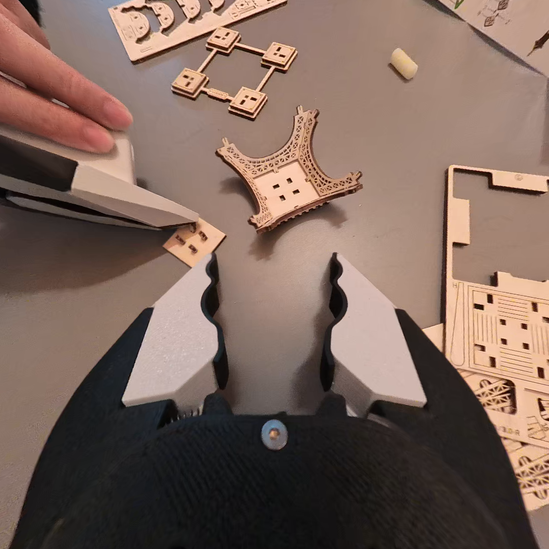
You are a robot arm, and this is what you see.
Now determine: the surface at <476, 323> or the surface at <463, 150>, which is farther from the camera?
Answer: surface at <463, 150>
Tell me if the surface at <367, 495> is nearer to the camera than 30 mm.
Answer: no
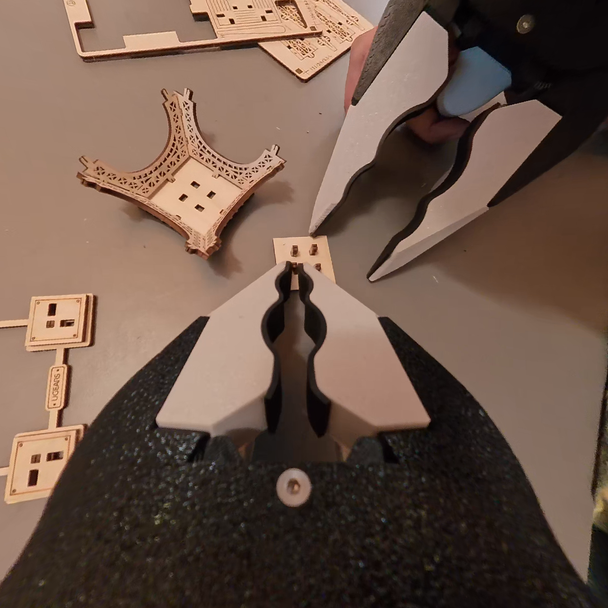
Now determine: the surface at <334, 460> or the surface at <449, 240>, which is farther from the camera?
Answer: surface at <449, 240>
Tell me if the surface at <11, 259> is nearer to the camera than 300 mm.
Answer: yes
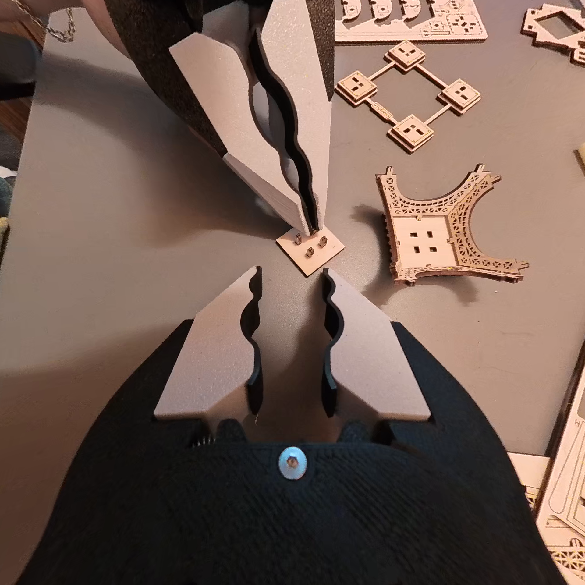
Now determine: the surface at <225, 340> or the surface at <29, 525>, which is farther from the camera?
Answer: surface at <29, 525>
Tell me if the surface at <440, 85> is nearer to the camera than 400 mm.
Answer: yes
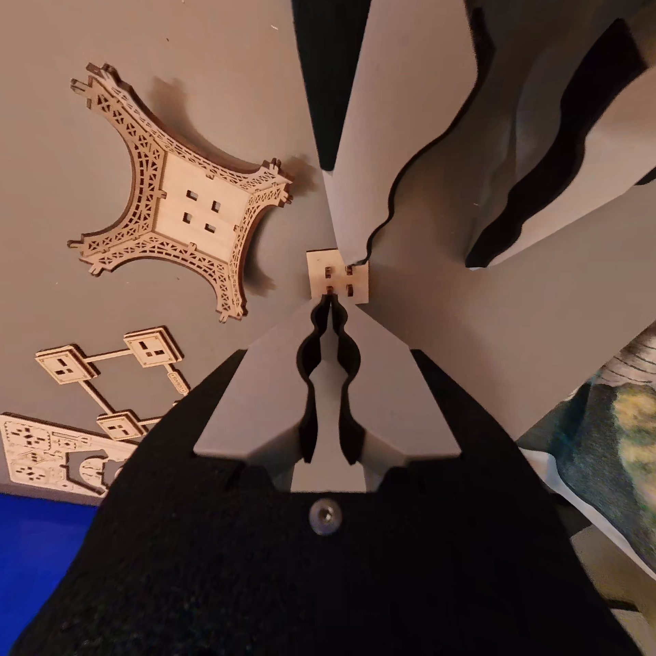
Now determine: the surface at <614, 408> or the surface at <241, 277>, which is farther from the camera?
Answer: surface at <614, 408>
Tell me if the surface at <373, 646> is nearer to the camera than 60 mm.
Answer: yes
